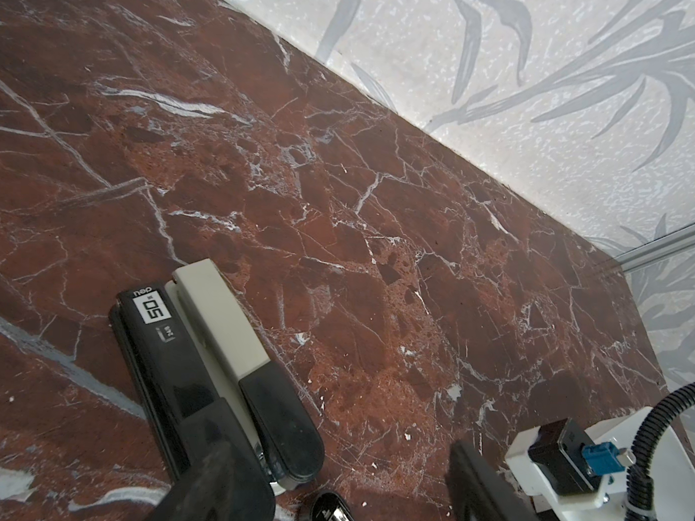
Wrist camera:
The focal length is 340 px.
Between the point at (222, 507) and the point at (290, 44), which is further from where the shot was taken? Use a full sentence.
Between the point at (290, 44) and the point at (222, 507), the more distant from the lens is the point at (290, 44).

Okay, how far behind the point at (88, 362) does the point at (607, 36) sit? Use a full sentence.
Along the viewing axis, the point at (607, 36) lies beyond the point at (88, 362) by 26.6 centimeters.

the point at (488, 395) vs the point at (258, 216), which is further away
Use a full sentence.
For the point at (488, 395) versus the point at (258, 216), the deeper object is the point at (488, 395).

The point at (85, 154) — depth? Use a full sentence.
The camera is separated from the point at (85, 154) by 24.7 centimeters.

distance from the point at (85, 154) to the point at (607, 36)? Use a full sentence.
Measured in 3D, the distance from the point at (85, 154) to the point at (607, 36) is 61.7 centimeters.

